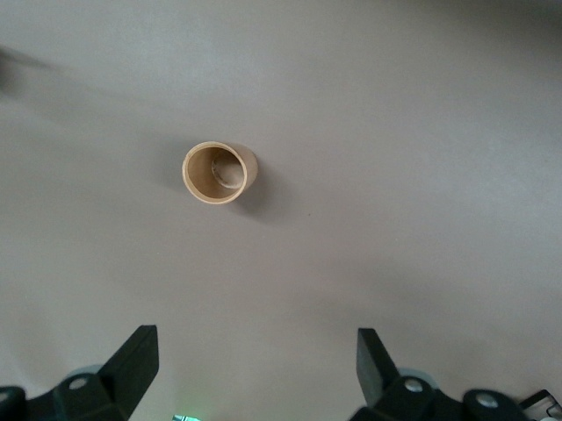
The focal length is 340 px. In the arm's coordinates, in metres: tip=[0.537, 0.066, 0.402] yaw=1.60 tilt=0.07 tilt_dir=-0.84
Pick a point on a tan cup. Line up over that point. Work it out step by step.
Tan cup: at (219, 170)
Spot straight below the gripper: (286, 208)
Error right in the picture: about -0.105 m
Error up in the picture: about 0.065 m
Picture right, in the arm's axes = (cos(yaw), sin(yaw)) = (cos(1.60), sin(1.60)) = (-0.029, 1.000)
Picture up, in the arm's axes = (-sin(yaw), cos(yaw)) = (-1.000, -0.029)
Move = error right * picture right + error up * picture up = -0.105 * (-0.029, 1.000) + 0.065 * (-1.000, -0.029) = (-0.062, -0.107) m
New position = tip + move = (0.537, 0.066) + (-0.062, -0.107) = (0.475, -0.041) m
Length of the move = sqrt((-0.062)^2 + (-0.107)^2) = 0.124 m
Already lined up (within 0.02 m)? 0.124 >= 0.02, so no
